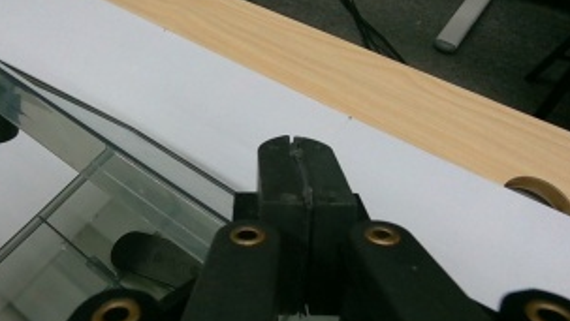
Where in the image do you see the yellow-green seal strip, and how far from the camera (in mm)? The camera can't see the yellow-green seal strip from here.
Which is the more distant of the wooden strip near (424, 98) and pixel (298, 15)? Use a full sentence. Ranking the wooden strip near (424, 98) and pixel (298, 15) by depth, the farther comes out as pixel (298, 15).
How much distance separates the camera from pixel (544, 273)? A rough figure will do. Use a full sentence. The distance from the camera to pixel (544, 273) is 263 millimeters.
